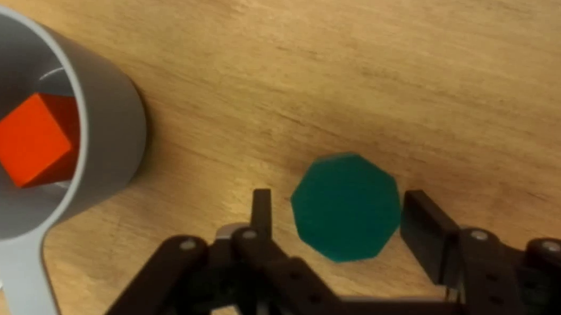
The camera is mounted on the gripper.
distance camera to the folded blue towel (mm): Not in view
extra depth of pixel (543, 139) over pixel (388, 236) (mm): 25
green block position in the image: (346, 207)
